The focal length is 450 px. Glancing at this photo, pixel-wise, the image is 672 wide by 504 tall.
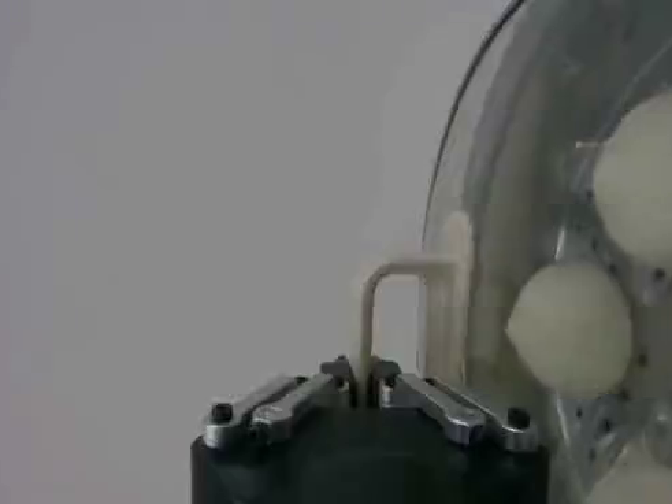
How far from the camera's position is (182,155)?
47.7 cm

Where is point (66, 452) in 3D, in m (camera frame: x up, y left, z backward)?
(-0.222, 0.299, -0.495)

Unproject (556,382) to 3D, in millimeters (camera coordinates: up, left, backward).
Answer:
(-72, -122, -249)

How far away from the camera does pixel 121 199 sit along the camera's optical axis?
483mm

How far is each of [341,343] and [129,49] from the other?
38.4 cm

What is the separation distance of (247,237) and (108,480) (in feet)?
1.025

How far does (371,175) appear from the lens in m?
0.485

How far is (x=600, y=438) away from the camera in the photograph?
0.814 ft

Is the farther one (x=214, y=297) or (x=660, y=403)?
(x=214, y=297)

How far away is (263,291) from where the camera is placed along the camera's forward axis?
0.505 meters

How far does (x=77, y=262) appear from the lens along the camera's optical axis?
19.13 inches

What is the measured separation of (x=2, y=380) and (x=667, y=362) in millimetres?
594

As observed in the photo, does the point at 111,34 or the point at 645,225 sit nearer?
the point at 645,225

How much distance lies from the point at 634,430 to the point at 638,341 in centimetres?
4.5

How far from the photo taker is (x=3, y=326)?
1.589 feet

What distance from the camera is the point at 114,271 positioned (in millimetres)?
489

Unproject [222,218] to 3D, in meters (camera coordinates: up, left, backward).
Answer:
(0.036, 0.122, -0.487)

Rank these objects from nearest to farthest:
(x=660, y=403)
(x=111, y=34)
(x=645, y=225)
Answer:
1. (x=645, y=225)
2. (x=660, y=403)
3. (x=111, y=34)

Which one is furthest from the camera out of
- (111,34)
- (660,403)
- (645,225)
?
(111,34)

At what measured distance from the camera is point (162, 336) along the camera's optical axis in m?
0.498

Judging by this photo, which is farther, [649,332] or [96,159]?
[96,159]

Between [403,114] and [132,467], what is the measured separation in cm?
49.1

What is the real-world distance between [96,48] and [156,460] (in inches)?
17.68
